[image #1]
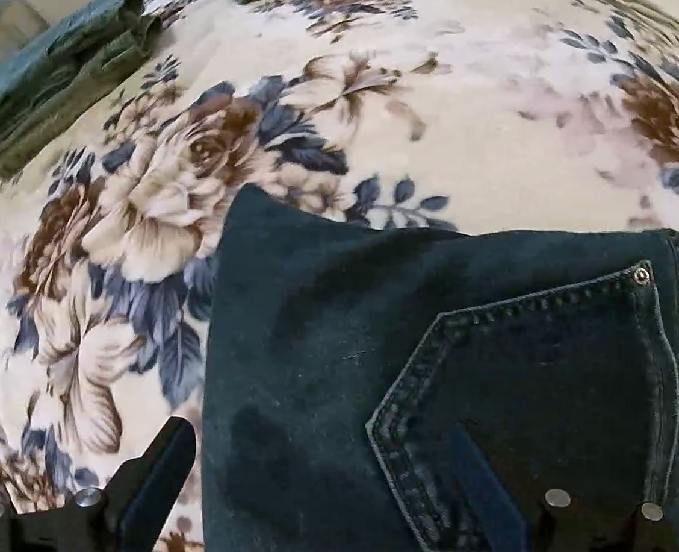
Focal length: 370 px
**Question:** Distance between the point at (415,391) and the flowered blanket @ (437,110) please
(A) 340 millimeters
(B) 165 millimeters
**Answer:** (B)

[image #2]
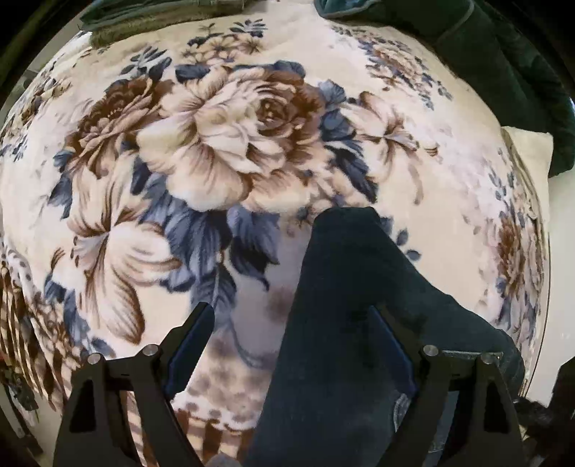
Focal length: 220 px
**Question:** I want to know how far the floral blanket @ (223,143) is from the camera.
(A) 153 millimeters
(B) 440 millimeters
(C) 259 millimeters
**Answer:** (A)

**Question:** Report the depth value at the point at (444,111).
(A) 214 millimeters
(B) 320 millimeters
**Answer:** (A)

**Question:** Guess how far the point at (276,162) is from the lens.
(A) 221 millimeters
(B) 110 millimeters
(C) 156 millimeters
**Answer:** (C)

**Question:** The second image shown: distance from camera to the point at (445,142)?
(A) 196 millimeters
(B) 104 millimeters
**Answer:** (A)

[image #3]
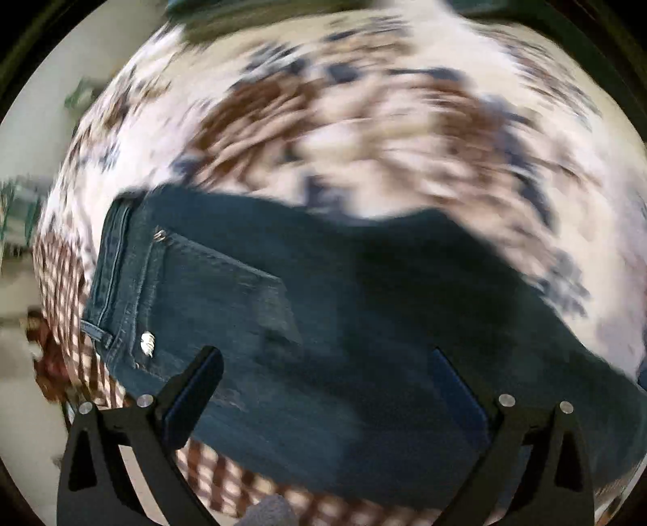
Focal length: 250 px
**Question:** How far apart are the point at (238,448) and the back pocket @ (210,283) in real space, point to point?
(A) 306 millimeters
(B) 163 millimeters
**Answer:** (B)

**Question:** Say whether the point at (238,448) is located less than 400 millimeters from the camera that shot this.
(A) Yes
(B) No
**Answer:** (A)

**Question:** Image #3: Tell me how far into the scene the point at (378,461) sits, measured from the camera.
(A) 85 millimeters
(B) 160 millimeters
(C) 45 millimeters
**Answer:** (B)

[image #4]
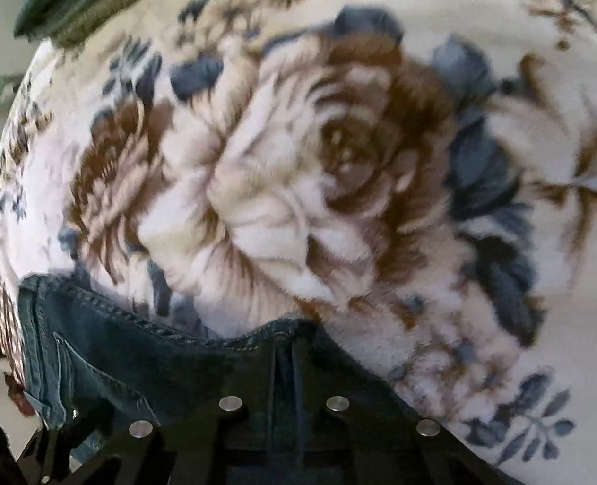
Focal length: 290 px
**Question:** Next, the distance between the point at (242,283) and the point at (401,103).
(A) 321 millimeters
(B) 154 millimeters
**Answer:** (B)

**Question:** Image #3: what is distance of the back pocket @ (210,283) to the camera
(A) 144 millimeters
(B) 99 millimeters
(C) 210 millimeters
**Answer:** (C)

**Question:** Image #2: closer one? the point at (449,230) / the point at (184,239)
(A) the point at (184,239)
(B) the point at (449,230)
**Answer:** (A)

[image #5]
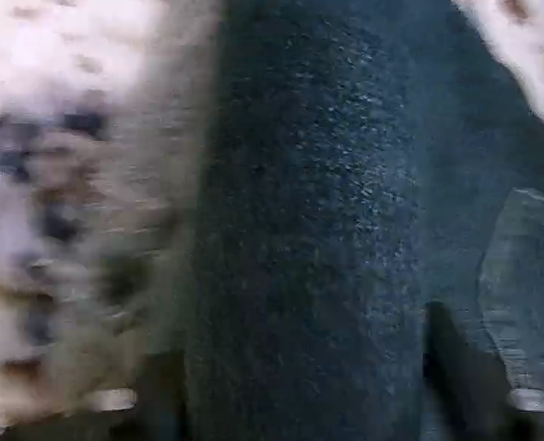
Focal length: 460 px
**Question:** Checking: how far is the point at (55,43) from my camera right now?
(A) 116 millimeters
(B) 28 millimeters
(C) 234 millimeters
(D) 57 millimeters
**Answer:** (C)

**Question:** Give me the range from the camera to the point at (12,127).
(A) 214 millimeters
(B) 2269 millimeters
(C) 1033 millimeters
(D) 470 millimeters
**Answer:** (A)

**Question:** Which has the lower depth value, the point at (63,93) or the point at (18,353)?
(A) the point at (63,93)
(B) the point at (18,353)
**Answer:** (B)

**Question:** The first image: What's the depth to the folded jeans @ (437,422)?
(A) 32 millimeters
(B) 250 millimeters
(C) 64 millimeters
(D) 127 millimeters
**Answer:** (D)

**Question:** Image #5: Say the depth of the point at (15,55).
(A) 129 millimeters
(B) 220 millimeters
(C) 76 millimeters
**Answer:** (B)

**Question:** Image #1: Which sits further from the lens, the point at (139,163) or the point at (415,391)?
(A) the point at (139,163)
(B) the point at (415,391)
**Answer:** (A)

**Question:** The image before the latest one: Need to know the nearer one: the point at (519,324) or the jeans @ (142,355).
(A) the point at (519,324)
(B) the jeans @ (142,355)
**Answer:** (A)

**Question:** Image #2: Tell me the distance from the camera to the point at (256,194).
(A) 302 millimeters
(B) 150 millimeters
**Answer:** (B)

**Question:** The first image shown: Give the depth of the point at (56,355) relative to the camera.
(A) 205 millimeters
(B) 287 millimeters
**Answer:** (A)

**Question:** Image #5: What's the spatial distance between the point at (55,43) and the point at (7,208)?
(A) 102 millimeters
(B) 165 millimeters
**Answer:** (A)

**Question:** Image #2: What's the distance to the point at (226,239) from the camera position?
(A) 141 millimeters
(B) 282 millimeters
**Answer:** (A)

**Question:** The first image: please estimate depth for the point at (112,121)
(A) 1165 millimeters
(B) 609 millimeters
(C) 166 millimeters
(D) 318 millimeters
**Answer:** (D)

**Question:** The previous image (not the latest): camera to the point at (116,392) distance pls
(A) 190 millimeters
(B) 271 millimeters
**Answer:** (A)

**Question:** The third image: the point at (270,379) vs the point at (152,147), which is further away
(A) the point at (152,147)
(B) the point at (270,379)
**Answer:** (A)

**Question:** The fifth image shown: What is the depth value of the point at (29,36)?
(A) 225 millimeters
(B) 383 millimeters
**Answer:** (A)

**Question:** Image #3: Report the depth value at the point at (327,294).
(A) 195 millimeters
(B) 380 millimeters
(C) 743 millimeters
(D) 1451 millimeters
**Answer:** (A)

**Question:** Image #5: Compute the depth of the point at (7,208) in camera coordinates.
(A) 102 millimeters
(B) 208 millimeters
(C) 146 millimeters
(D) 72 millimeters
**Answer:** (B)

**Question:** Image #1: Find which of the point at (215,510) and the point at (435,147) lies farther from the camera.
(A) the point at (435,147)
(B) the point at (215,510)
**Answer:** (A)

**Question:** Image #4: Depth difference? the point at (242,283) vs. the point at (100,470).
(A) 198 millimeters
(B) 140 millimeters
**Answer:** (B)

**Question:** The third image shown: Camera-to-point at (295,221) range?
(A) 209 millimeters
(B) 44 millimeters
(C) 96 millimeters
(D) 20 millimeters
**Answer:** (A)

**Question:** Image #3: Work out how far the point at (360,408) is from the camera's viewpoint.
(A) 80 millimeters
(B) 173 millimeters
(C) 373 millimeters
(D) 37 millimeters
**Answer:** (B)

